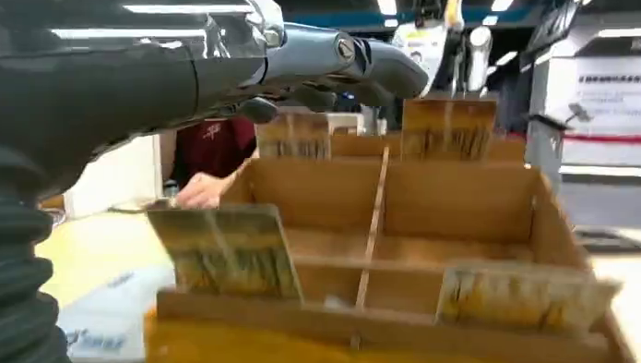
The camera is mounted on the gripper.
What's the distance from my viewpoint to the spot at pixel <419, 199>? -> 280 millimetres.
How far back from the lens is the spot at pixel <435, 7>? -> 2134 millimetres.
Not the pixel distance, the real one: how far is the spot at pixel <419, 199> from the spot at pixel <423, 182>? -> 13 millimetres.
